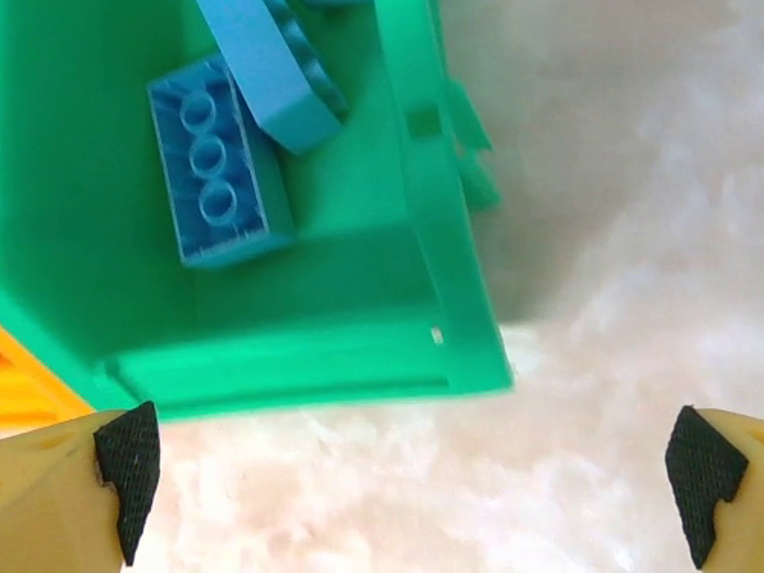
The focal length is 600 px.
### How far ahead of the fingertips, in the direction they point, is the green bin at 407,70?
49 mm

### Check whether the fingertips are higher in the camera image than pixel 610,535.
yes

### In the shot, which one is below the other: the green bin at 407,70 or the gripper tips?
the gripper tips

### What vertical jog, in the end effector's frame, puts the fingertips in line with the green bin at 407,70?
46 mm up

